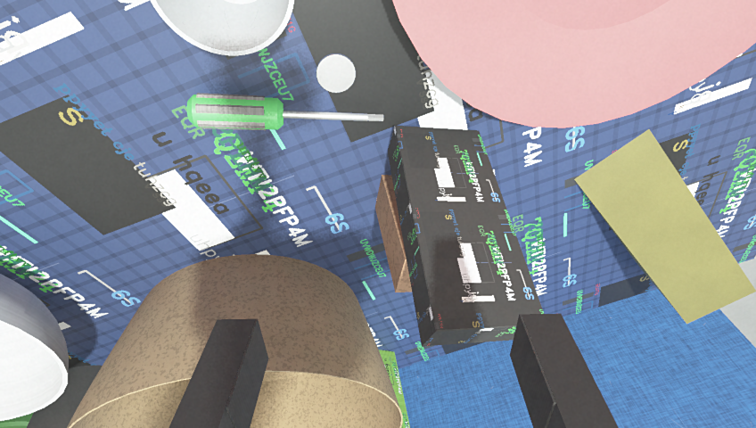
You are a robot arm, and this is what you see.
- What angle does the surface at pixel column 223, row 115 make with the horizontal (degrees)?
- Approx. 6°.
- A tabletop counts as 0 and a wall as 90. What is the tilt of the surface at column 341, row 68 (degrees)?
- Approx. 0°.
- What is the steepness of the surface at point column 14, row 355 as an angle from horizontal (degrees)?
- Approx. 46°.
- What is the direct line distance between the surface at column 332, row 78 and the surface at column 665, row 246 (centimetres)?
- Approx. 31.2 centimeters.
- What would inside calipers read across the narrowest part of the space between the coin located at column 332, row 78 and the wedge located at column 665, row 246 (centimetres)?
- Approx. 19.7 centimeters.
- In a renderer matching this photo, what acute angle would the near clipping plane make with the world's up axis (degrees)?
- Approx. 47°.
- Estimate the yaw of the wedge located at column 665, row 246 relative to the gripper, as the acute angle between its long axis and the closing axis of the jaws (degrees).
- Approx. 49°.
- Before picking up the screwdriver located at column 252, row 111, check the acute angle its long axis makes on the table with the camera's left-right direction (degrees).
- Approx. 7°.
